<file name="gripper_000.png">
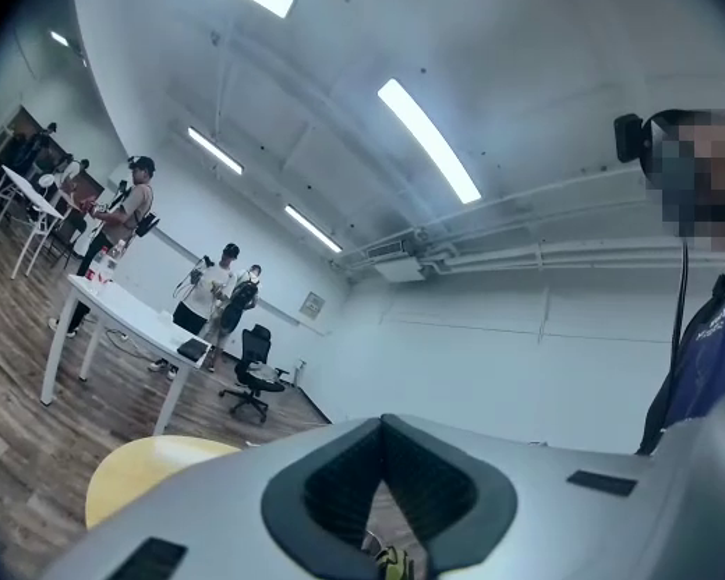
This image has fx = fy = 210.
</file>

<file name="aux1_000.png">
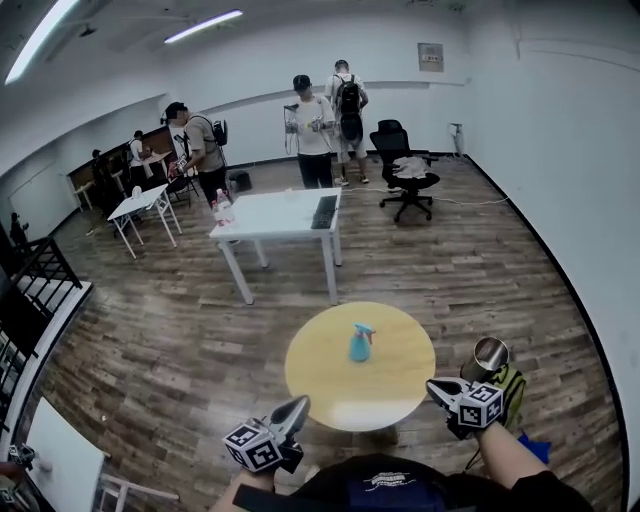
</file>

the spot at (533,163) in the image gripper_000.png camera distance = 6.3 feet.
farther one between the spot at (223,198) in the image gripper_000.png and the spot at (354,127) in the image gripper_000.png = The spot at (223,198) in the image gripper_000.png.
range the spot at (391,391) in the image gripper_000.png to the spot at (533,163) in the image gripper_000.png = 12.2 feet.
